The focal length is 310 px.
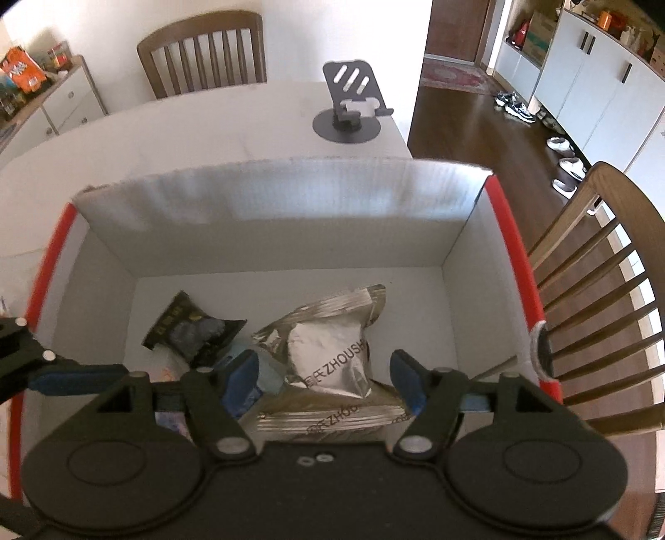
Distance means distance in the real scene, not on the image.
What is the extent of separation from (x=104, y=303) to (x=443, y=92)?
2357mm

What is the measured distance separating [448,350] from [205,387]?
190mm

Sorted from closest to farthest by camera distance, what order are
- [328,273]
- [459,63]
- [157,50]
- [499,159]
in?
[328,273] < [157,50] < [499,159] < [459,63]

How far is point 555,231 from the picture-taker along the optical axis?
50.1cm

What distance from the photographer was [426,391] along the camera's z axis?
99 mm

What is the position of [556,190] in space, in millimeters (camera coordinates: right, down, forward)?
(1340, -547, 1371)

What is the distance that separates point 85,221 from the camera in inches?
6.74

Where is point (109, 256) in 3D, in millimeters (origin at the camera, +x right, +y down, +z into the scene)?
(-177, -23, 208)

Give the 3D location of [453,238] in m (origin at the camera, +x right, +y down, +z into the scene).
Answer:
(0.095, -0.034, 0.216)

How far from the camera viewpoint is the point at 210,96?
40.0 cm

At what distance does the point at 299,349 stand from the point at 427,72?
2569mm

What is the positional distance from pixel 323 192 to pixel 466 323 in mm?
131

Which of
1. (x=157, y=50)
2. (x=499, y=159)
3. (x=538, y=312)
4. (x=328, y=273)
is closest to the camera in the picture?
(x=538, y=312)

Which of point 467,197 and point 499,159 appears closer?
point 467,197

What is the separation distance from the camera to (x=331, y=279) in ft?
0.814

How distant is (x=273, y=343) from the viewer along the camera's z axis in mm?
190

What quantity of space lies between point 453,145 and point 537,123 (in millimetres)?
1011

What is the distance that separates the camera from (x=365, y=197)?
181 mm

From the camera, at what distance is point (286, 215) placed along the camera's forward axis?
0.641 ft

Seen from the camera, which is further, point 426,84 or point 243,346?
point 426,84

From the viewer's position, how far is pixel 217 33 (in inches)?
29.46

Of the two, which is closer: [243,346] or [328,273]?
[243,346]

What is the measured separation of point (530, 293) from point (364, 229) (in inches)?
4.64
